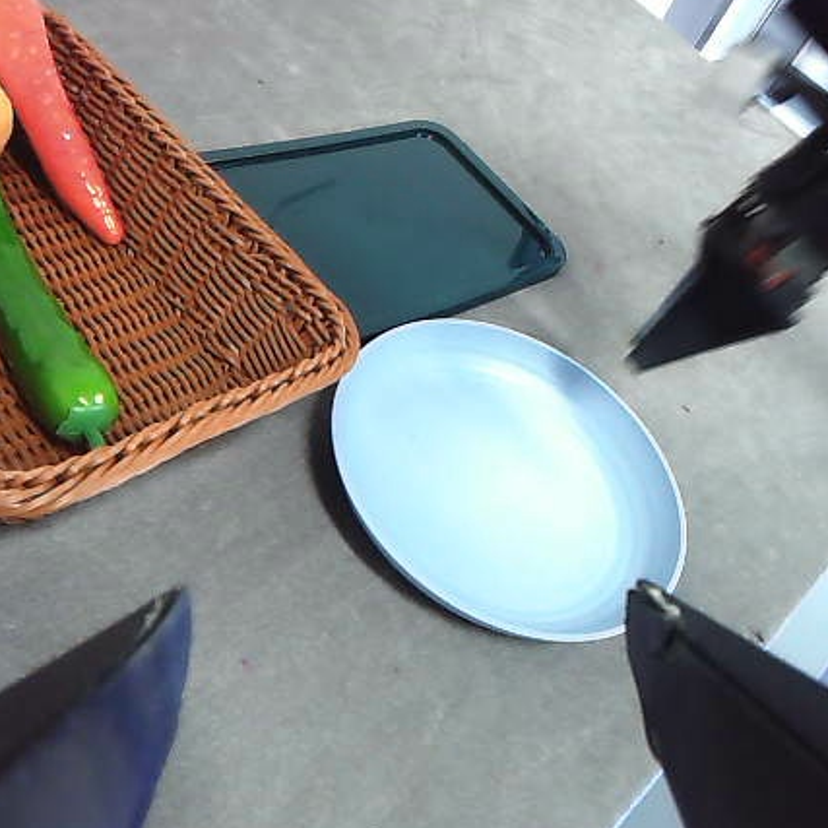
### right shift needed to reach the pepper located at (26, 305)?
No

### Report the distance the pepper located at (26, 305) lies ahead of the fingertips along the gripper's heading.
259 mm

